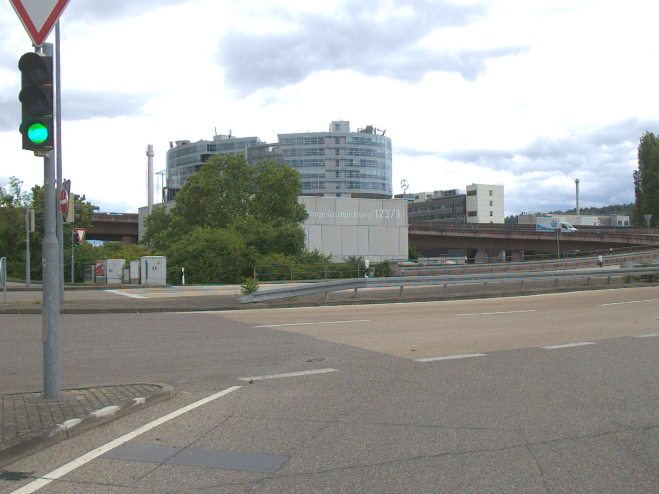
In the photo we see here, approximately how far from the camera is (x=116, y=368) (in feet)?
32.7

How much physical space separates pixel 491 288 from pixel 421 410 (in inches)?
846

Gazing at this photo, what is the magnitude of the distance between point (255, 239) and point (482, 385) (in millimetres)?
41668

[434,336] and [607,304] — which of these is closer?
[434,336]

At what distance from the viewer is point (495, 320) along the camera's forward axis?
688 inches

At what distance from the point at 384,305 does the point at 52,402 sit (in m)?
16.0

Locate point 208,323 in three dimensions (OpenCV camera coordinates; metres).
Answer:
(-2.79, 1.69, 16.26)

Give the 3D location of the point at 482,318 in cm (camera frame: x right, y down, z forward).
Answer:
(386, 172, 1794)

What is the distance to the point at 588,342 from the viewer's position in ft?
43.6

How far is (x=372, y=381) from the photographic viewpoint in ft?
29.7

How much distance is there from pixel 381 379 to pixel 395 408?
189cm

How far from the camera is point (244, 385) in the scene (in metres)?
8.70

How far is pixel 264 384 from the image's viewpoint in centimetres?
876

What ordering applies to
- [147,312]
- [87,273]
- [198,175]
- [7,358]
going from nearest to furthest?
[7,358] → [147,312] → [87,273] → [198,175]

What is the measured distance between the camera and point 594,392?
27.3 ft

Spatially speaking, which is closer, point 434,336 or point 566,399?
point 566,399

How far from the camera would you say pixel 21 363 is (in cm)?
1032

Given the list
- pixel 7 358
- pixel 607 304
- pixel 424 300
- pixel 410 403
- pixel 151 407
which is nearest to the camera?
pixel 151 407

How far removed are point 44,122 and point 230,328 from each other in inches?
363

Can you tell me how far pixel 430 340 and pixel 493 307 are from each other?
9.04 m

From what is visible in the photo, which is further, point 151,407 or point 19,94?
point 151,407

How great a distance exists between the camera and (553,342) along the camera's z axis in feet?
43.6

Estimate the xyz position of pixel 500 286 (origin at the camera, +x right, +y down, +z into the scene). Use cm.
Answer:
(695, 153, 2905)
